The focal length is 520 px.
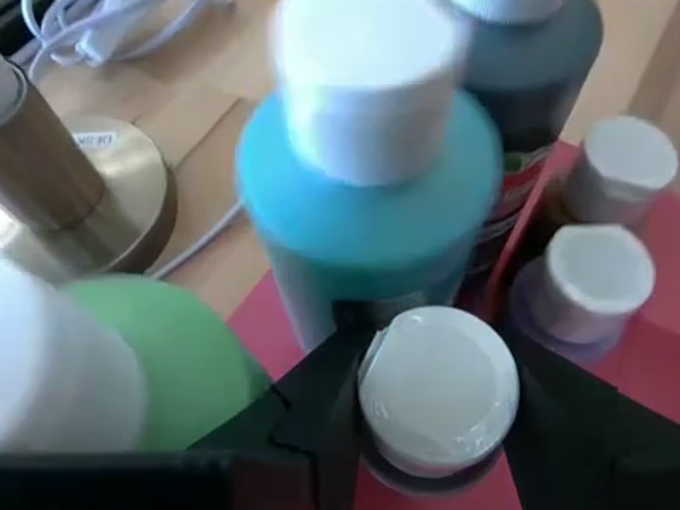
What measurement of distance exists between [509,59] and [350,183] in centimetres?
4.7

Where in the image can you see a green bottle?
(162,356)

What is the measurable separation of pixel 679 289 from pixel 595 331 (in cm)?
12.6

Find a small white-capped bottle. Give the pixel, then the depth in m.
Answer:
(436,388), 0.087 m

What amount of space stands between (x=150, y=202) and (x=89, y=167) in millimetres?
28

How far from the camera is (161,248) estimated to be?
24.4 cm

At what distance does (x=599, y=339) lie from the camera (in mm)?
128

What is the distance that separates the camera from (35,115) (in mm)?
196

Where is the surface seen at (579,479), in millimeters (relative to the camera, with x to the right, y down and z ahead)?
(31, 29, 65)

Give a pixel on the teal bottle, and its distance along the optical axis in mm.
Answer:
[369, 205], 85 mm

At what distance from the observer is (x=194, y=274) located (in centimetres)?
23.9

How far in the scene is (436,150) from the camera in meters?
0.09

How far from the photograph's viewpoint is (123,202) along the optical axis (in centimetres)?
23.9

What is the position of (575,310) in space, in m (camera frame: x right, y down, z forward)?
(0.057, 0.013, 0.119)

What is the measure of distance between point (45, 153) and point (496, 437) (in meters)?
0.20

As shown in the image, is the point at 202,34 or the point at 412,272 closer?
the point at 412,272

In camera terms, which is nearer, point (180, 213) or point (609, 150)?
point (609, 150)

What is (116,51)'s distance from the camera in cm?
30.1

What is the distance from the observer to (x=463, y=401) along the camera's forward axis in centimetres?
8.6

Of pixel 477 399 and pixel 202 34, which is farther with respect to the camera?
pixel 202 34
